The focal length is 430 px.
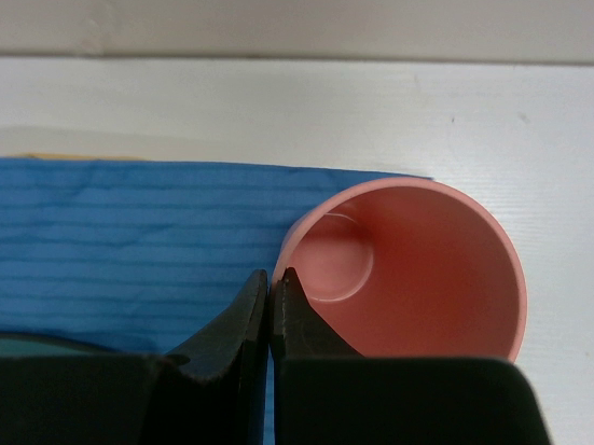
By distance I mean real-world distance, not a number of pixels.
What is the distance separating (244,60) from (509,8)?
0.16 m

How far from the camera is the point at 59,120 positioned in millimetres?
280

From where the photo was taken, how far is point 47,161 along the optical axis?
0.776 ft

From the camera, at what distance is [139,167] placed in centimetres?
24.3

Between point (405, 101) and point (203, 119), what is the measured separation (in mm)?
132

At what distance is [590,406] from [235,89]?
0.973 ft

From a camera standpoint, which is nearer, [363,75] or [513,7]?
[513,7]

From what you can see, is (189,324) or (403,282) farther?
(189,324)

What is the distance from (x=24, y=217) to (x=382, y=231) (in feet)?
0.67

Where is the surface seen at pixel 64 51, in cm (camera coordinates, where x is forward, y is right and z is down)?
(27.3, -15.3, -11.2)

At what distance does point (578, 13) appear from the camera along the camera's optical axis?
221 millimetres

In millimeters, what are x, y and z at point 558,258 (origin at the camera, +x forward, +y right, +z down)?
(267, 164, 22)

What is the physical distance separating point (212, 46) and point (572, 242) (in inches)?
10.14

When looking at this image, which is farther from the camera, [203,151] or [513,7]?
[203,151]

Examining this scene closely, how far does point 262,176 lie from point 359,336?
0.345ft

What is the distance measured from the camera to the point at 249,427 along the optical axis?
0.06 metres

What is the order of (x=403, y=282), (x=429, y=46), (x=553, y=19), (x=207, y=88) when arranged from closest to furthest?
(x=403, y=282) → (x=553, y=19) → (x=429, y=46) → (x=207, y=88)

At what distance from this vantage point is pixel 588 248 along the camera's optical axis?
0.27m

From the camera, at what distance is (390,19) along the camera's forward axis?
231 mm

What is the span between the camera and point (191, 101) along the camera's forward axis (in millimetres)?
279

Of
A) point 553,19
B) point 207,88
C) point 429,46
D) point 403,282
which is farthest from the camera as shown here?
point 207,88

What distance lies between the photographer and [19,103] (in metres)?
0.28

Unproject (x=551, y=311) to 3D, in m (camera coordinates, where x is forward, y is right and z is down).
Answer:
(0.264, 0.158, 0.055)
